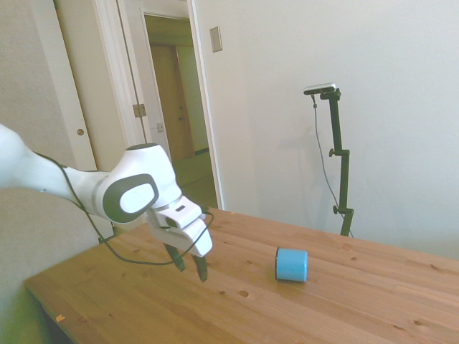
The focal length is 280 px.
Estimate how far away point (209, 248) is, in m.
0.61
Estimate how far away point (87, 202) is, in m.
0.56
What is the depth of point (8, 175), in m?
0.40
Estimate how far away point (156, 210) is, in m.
0.60
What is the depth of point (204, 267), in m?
0.67
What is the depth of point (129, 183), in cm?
52.6
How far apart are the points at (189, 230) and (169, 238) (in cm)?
11.1
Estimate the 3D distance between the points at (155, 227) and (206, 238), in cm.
16.2
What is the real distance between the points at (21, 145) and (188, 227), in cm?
32.0
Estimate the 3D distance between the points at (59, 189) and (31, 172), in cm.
6.7
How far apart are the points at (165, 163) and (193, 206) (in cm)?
11.1
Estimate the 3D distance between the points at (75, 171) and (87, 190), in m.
0.05
